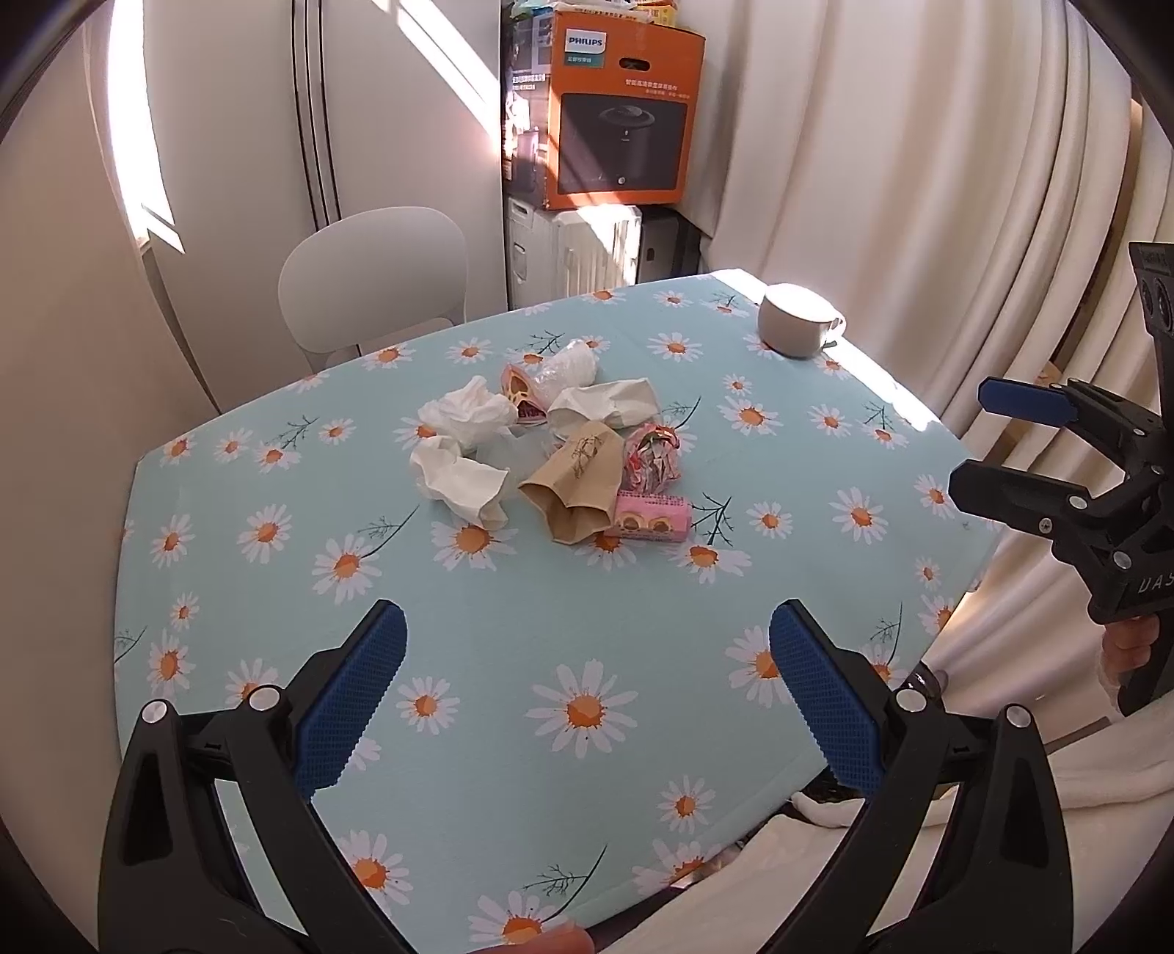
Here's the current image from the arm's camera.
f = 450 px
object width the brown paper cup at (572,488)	8 centimeters
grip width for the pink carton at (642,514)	3 centimeters
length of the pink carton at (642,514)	6 centimeters
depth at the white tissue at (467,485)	32 centimeters
